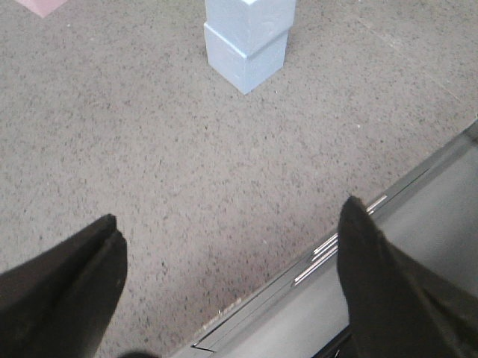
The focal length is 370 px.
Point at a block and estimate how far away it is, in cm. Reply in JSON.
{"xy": [246, 71], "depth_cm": 36.0}
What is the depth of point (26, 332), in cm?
6.5
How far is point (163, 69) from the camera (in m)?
0.412
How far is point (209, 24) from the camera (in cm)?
35.5
